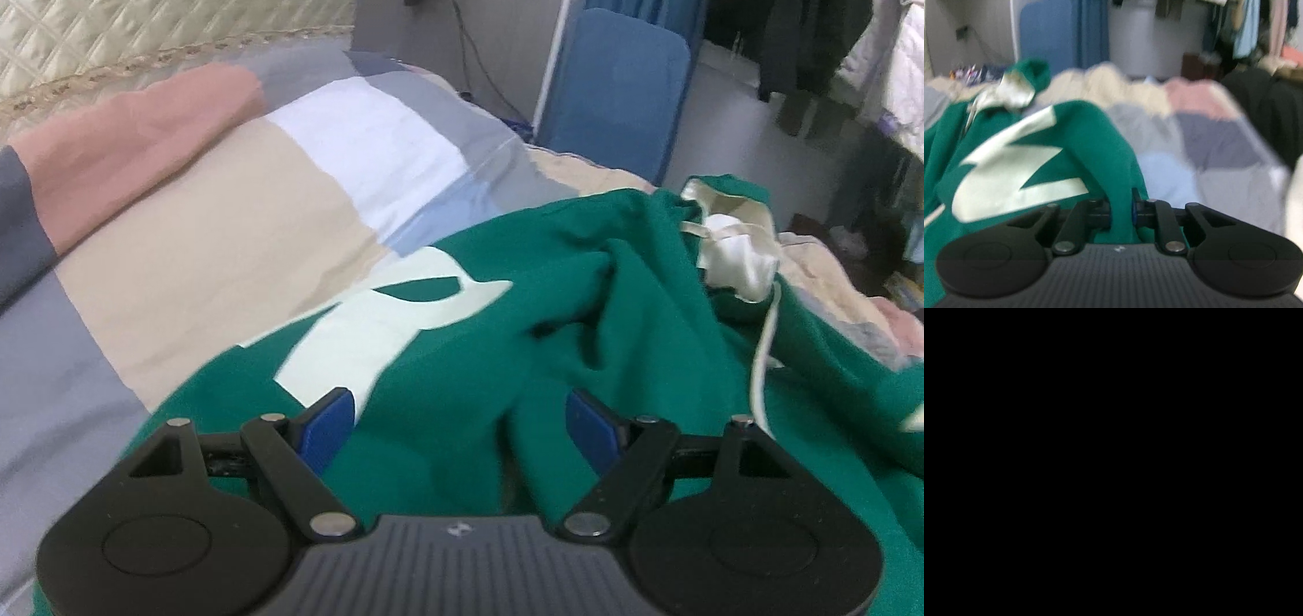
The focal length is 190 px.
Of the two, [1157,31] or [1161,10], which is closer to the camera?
[1161,10]

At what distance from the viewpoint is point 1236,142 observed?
1.134ft

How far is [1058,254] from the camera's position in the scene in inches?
2.15

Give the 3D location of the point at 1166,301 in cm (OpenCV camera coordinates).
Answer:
(1.3, 3.7, 3.5)

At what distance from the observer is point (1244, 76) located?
0.483 m

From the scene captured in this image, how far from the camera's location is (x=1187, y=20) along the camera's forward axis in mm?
1618

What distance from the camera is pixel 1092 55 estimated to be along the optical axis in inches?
70.56

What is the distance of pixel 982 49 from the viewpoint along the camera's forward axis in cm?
98.6

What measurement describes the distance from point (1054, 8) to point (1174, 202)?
1.272 m

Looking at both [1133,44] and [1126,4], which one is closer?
[1126,4]

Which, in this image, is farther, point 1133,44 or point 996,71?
point 1133,44

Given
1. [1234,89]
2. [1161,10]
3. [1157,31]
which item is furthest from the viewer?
[1157,31]

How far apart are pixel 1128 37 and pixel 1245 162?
2.003 m

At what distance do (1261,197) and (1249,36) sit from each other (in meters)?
1.335

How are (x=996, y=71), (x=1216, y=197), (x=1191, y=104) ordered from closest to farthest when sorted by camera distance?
(x=1216, y=197) < (x=1191, y=104) < (x=996, y=71)

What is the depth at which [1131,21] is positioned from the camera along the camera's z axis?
66.04 inches

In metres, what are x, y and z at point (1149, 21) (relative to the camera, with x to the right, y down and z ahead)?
(0.387, -1.447, 1.669)

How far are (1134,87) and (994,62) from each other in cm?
120.9

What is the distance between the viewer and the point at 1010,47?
3.346 feet

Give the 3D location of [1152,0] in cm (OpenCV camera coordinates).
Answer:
(39.8, -163.0, 147.8)

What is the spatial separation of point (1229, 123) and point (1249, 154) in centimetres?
10.8

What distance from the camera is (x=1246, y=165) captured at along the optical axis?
0.975 ft

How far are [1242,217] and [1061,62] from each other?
1.249 metres
